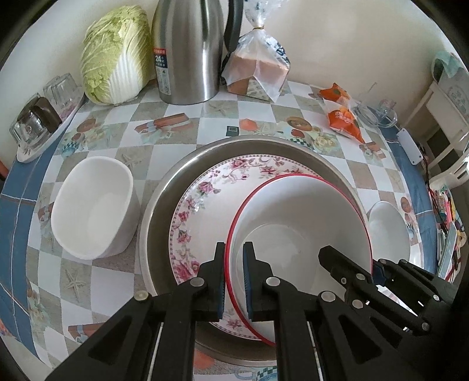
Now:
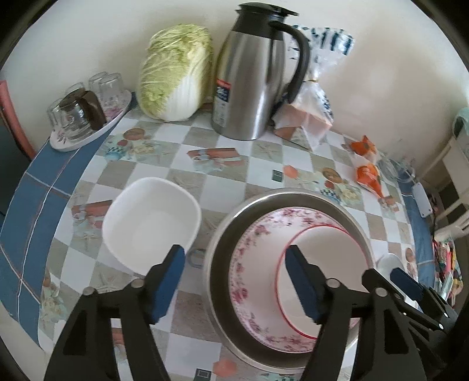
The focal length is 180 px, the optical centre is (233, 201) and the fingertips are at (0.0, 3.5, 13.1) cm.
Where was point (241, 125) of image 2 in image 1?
[188, 88]
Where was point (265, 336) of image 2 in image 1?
[228, 320]
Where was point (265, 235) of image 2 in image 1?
[214, 194]
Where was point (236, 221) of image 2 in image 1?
[174, 183]
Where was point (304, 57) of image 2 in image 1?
[235, 1]
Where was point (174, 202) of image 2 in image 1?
[113, 177]
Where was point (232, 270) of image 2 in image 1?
[171, 240]
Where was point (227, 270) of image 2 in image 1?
[166, 242]
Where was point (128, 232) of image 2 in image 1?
[80, 222]
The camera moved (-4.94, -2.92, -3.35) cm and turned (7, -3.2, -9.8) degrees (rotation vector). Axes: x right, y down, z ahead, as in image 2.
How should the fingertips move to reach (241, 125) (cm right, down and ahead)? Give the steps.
Same point in image 1: (188, 88)
Lens distortion: too large to triangulate
Depth by eye ~ 32.5 cm
Right of the camera ~ 1.5 cm
Down from the camera ~ -14.7 cm
From the fingertips = (right, down, depth) - fingertips = (1.5, -14.7, 32.5) - (0.0, 3.5, 13.1) = (1.5, -18.2, 19.4) cm
Would closing now pinch that exact spot? no
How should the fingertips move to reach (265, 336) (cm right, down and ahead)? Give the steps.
Same point in image 1: (228, 320)
Lens distortion: too large to triangulate
Depth by eye ~ 14.7 cm
Right of the camera ~ 3.3 cm
Down from the camera ~ 14.1 cm
From the fingertips = (right, down, depth) - fingertips = (3.3, 14.1, 14.7) - (0.0, 3.5, 13.1) = (3.3, 10.6, 1.6) cm
Would closing now pinch that exact spot? no
